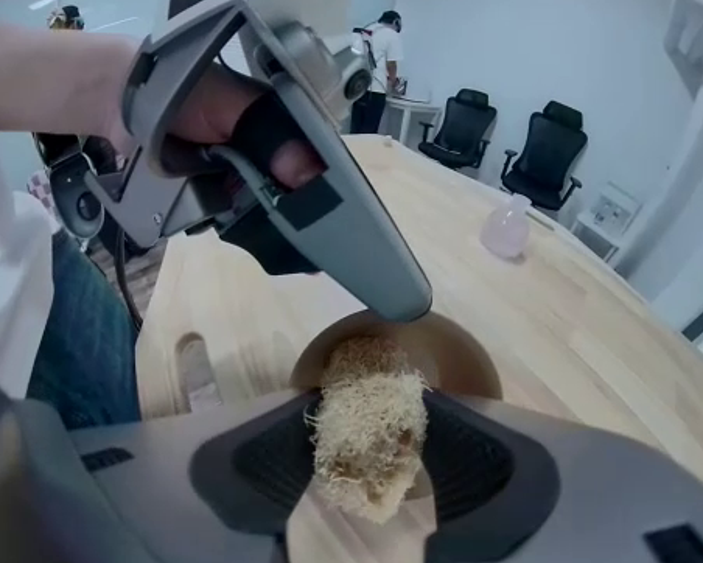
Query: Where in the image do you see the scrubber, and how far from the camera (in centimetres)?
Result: x=366, y=422, 8.1 cm
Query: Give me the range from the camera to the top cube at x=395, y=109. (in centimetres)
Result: not in the image
